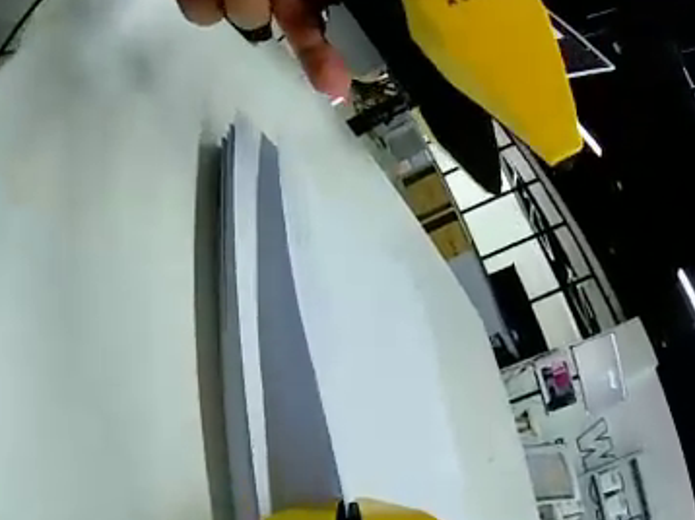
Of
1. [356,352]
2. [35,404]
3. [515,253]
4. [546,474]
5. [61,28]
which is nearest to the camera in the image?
[35,404]

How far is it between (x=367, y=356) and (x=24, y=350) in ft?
0.673

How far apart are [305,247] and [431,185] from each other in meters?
5.904

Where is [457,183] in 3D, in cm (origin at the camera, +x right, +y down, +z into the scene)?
(166.4, -120.9, 607.1)

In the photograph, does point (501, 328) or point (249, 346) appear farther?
point (501, 328)

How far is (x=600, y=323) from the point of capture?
4.884 metres

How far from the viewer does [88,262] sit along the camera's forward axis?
0.323 feet

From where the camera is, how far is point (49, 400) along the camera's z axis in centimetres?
7.0

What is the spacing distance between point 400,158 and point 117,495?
6.157 metres

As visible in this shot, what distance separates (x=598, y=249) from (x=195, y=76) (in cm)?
590.8

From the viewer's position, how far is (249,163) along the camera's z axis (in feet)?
0.598

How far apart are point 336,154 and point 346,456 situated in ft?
1.083

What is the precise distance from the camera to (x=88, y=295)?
94mm

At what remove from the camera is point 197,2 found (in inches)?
5.67

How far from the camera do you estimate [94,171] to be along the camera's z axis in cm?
11.4

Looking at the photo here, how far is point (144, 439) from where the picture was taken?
8.9cm

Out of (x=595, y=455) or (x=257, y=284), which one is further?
(x=595, y=455)

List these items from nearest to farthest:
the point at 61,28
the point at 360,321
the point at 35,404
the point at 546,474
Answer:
the point at 35,404
the point at 61,28
the point at 360,321
the point at 546,474

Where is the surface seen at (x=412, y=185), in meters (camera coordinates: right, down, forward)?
(0.958, -1.130, 5.998)

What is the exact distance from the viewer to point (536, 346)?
5.034 metres

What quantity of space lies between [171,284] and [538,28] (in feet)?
0.417

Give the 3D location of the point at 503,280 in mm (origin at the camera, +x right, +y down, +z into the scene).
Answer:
(2227, 242, 5556)

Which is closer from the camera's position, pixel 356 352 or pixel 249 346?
pixel 249 346
